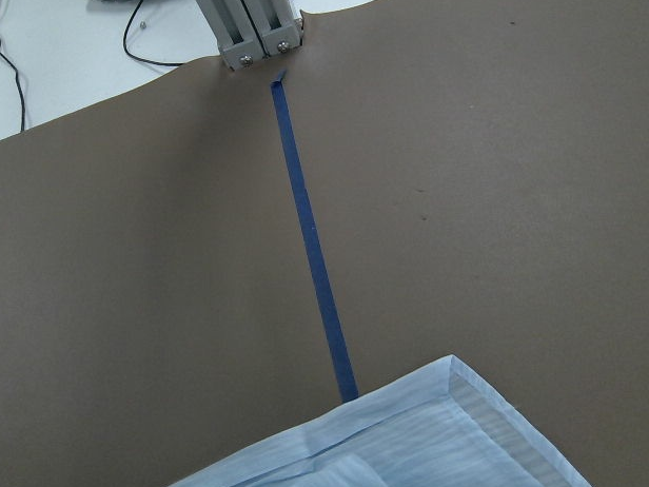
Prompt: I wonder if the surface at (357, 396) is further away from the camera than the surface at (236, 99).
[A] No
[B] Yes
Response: [A]

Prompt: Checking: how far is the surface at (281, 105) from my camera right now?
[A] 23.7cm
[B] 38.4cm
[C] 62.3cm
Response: [B]

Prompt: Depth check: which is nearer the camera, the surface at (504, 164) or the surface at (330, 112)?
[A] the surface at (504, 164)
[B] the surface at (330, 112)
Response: [A]

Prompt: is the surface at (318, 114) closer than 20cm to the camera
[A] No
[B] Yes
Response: [A]

